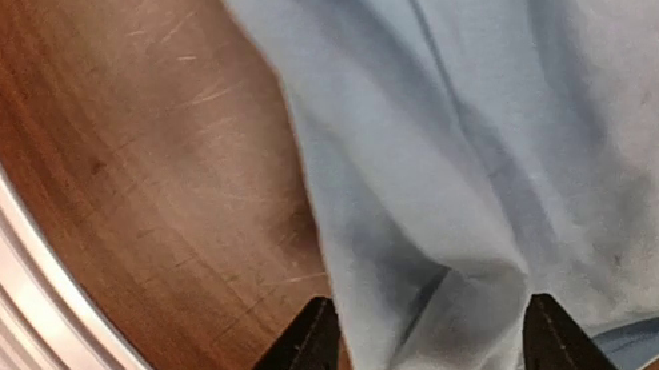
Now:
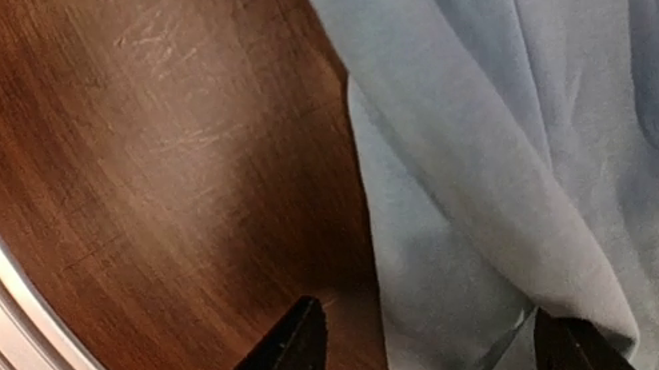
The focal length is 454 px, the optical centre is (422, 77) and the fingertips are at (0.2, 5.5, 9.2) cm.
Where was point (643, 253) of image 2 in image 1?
[567, 198]
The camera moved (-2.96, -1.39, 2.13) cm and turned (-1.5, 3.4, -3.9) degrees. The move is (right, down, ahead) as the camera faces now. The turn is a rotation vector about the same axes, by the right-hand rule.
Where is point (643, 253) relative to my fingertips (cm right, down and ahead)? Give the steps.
Match in image 1: (567, 198)
Lens distortion: too large to triangulate
Depth by eye ≈ 10.7 cm
Right of the camera ≈ 6.0 cm
Down from the camera ≈ 4.8 cm
Offset = (right, down, depth) - fingertips = (6.0, 4.8, 10.7) - (0.2, 5.5, 9.2) = (5.8, -0.7, 1.5) cm
Would the fingertips close on that exact spot? no
